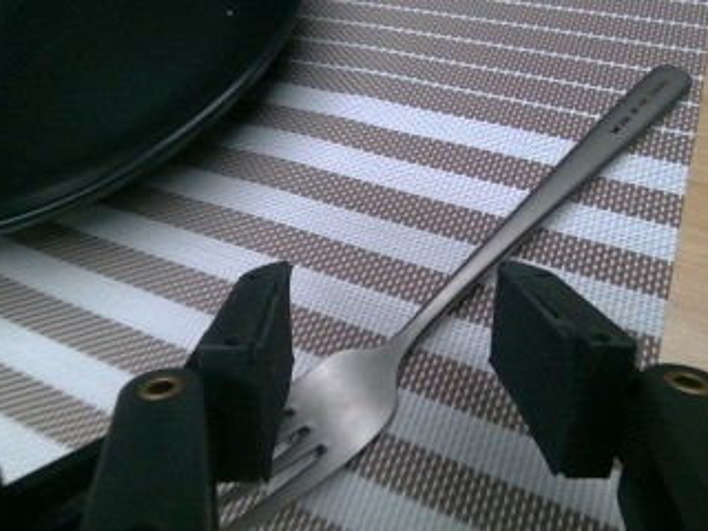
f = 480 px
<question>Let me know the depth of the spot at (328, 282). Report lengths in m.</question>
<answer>about 0.135 meters</answer>
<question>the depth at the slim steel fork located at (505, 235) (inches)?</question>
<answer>about 5.0 inches</answer>
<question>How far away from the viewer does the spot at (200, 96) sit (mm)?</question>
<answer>about 157 millimeters</answer>
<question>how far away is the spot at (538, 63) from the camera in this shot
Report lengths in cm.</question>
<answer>about 16.5 centimeters</answer>
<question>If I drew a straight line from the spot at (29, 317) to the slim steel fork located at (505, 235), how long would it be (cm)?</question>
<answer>about 13.9 centimeters</answer>
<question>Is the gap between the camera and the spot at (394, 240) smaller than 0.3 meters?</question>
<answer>yes</answer>
